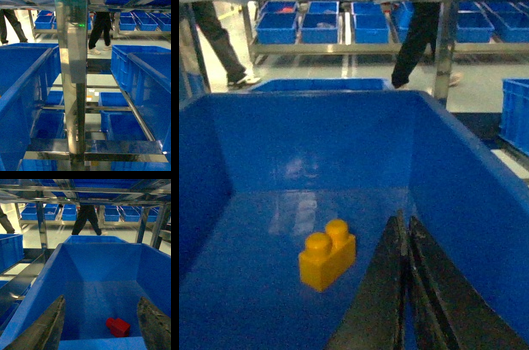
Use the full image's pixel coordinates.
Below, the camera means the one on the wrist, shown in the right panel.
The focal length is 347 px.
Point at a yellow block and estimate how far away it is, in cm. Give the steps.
Position in the image: (327, 254)
Edge pixels: (300, 278), (350, 232)
Apparent span = √((350 − 300)² + (278 − 232)²) = 68 px
True span ≈ 7.4 cm
Depth = focal length × true span ÷ apparent span = 347 × 7.4 ÷ 68 = 37.8 cm
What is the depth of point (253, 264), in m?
0.420
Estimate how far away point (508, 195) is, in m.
0.245
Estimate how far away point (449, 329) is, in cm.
6.3
